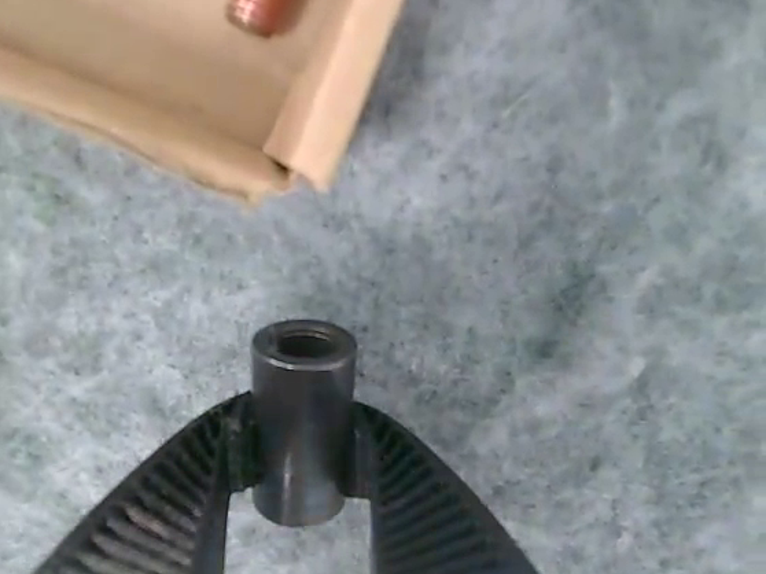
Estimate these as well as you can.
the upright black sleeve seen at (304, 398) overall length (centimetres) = 3.8
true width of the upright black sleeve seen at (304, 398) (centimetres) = 1.8
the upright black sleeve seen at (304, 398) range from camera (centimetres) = 10.5
